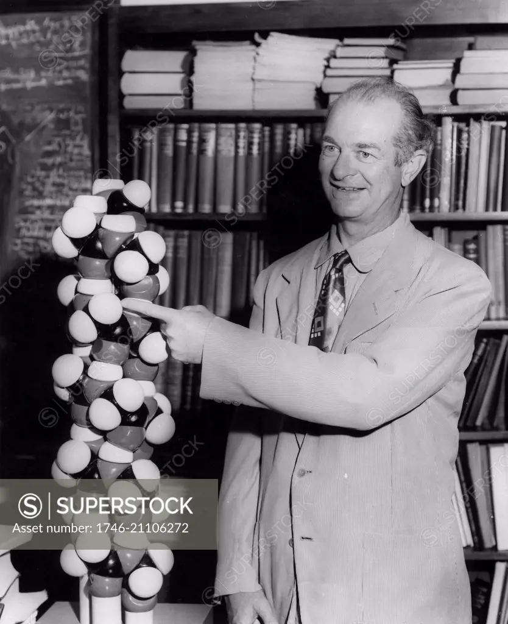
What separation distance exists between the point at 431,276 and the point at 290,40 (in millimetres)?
1052

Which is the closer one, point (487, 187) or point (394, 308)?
point (394, 308)

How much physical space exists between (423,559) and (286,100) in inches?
54.0

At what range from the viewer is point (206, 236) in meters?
2.17

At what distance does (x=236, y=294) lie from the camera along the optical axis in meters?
2.14

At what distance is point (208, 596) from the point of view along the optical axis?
2.22 m

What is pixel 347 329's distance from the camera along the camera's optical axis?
1.38 metres

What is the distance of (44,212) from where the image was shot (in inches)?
89.3

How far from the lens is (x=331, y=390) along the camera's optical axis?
118cm

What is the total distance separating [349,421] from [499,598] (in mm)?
1264

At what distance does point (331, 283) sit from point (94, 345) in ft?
1.75

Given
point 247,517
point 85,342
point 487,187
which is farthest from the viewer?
point 487,187

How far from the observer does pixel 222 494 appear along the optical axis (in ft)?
5.01

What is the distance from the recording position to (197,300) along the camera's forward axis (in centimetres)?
216

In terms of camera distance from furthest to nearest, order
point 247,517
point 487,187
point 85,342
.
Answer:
point 487,187 > point 247,517 > point 85,342

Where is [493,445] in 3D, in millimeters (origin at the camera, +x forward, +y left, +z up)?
(2082, -721, -403)

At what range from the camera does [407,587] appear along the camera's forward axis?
1311 millimetres

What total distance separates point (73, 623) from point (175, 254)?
1.13 m

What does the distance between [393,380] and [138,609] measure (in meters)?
0.63

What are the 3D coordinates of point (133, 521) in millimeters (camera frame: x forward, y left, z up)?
(1234, 216, -375)

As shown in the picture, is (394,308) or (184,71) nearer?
(394,308)

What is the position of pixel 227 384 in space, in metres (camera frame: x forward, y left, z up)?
(1.18, 0.05, -0.12)

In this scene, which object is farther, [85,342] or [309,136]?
[309,136]
